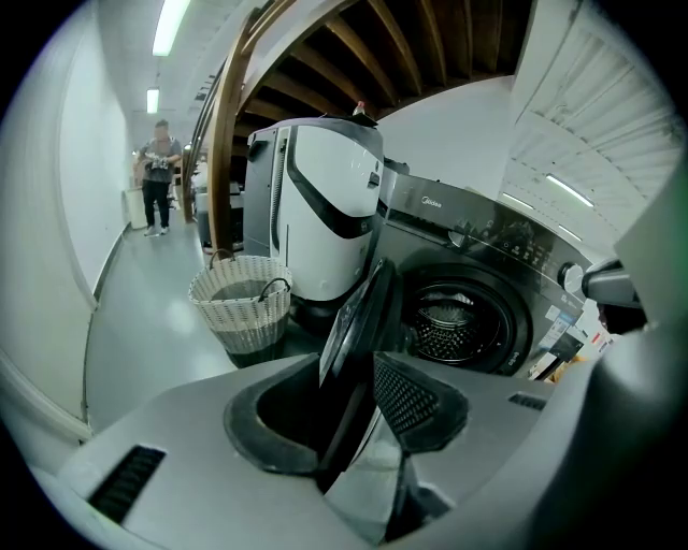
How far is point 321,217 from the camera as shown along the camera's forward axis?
0.622 m

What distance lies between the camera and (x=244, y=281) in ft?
2.506

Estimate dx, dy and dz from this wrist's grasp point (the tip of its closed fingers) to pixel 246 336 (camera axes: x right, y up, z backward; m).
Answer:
(-0.379, -0.183, -0.426)

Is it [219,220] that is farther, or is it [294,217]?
[219,220]

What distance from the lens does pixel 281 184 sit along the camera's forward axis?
612 mm

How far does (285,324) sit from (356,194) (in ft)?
2.117

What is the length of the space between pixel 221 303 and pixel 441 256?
63.8 centimetres

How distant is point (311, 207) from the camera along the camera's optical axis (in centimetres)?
61.0

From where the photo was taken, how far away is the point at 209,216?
106.6 centimetres

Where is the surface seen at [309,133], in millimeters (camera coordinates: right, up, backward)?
(-138, 541, -499)

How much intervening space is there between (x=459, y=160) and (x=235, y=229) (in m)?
2.268

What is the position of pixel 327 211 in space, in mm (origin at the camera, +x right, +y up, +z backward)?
(-70, 251, -615)

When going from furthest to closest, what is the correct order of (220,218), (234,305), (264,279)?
1. (220,218)
2. (264,279)
3. (234,305)

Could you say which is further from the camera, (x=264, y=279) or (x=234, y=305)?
(x=264, y=279)

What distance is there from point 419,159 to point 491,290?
1.637 metres

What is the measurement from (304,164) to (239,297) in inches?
27.20

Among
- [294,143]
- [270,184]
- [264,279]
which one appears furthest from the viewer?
[264,279]

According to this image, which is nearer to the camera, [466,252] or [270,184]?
[466,252]

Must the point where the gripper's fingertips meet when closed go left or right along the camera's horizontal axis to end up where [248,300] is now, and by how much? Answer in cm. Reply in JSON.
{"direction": "left", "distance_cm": 31.6}

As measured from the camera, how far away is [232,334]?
0.507 metres

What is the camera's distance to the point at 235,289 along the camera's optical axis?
28.79 inches

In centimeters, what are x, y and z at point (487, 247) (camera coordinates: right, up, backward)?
(30.8, 5.8, -28.3)

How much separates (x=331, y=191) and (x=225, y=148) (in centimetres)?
105.3

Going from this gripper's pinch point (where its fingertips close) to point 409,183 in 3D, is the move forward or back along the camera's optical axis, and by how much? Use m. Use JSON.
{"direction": "forward", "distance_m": 0.235}

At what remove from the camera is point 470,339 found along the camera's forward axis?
17.03 inches

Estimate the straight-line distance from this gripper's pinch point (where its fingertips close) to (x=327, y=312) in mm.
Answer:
718

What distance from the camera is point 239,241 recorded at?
1.449m
